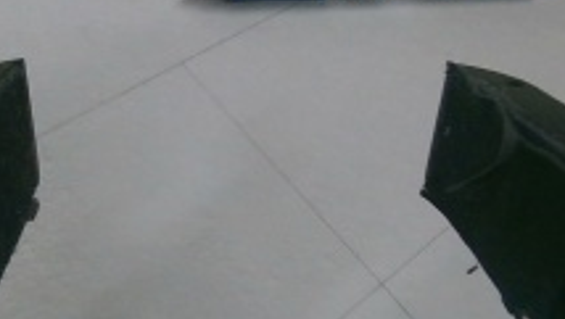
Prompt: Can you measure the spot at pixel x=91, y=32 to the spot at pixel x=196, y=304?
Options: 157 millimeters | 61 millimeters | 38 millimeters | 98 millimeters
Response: 98 millimeters

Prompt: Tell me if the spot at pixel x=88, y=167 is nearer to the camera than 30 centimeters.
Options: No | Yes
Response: Yes

